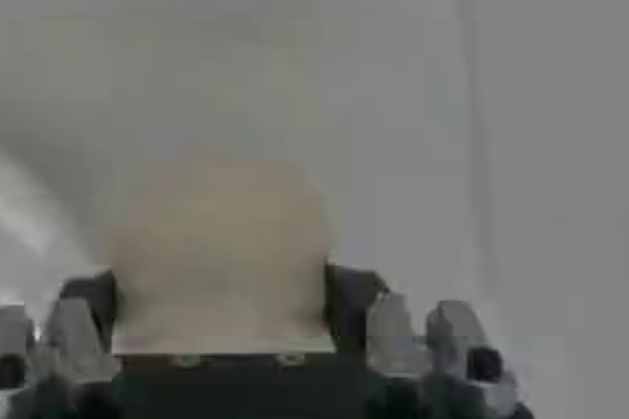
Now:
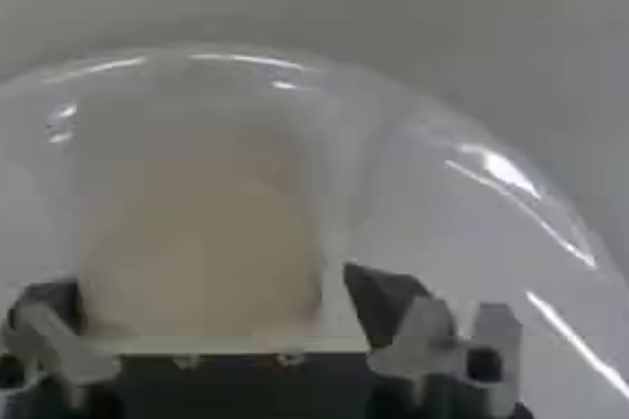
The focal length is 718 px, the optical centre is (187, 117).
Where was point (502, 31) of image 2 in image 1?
[79, 50]
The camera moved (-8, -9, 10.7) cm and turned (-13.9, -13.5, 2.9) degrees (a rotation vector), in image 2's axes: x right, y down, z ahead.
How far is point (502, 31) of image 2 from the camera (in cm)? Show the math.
Match in image 1: (79, 50)
Lens distortion: small
With the camera's turn undone = (79, 50) rotated by (13.9, 13.5, -2.9) degrees = (241, -131)
Parallax in x = 241 - 502 = -261 px
Pixels from centre = 241 - 187 = 54 px
Depth = (focal length × move right - pixels from centre × move ahead) / parallax = (718 × (-8) - 54 × 10.7) / (-261) = (-5744 - 577.8) / (-261) = -6321.8 / (-261) = 24.2 cm
